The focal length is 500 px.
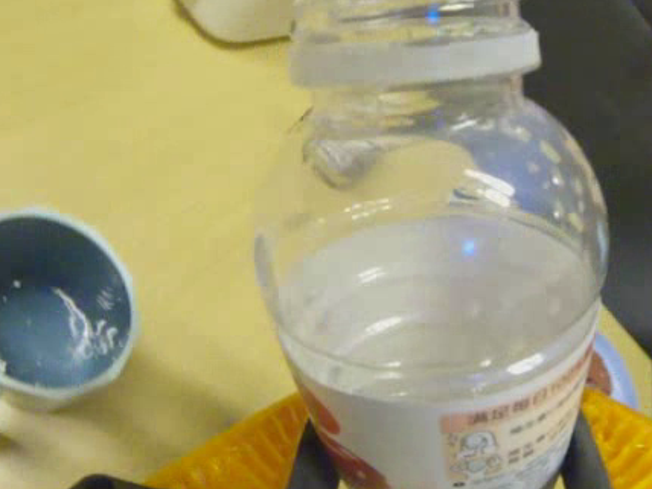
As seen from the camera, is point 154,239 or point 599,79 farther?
point 599,79

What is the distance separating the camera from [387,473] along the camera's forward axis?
0.096 m

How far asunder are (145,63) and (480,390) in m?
0.419

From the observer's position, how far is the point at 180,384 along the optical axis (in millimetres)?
282

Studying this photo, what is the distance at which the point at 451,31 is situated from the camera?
68mm

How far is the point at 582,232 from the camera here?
7.7 cm

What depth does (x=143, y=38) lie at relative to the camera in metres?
0.401

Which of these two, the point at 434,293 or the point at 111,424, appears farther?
the point at 111,424

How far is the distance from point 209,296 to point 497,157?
0.282m

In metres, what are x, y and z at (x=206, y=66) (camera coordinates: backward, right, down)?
(-0.437, -0.122, -0.185)

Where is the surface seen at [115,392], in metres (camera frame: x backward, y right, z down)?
(-0.254, -0.124, 0.096)

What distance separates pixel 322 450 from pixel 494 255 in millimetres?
84

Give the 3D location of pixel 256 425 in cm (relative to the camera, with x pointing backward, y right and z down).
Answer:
(-12.6, -2.1, 5.5)

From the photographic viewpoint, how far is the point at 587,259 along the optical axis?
0.255 ft

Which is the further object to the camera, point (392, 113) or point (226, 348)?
point (226, 348)

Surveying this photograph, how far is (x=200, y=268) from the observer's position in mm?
336

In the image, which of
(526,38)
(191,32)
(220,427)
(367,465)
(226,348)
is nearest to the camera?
(526,38)

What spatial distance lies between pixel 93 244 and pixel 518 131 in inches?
6.65

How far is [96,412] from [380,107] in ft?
0.829

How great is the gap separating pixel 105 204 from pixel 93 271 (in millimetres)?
137

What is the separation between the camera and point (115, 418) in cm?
24.5

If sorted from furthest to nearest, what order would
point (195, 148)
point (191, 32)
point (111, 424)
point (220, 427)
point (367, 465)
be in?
1. point (191, 32)
2. point (195, 148)
3. point (220, 427)
4. point (111, 424)
5. point (367, 465)

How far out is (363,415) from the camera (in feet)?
0.285
